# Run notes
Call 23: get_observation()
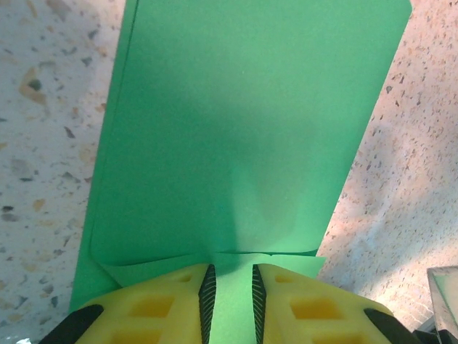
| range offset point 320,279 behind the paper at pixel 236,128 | 0.06 m. |
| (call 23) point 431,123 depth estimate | 0.15 m. |
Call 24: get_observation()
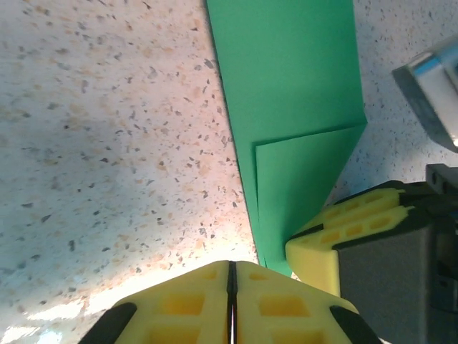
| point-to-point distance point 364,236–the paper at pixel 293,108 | 0.08 m. |
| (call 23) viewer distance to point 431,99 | 0.14 m. |
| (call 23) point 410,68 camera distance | 0.12 m. |
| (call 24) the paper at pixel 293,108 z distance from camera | 0.15 m. |
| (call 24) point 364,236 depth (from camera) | 0.12 m. |
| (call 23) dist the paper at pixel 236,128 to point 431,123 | 0.13 m. |
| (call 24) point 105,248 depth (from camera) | 0.12 m. |
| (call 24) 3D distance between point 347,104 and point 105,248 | 0.16 m. |
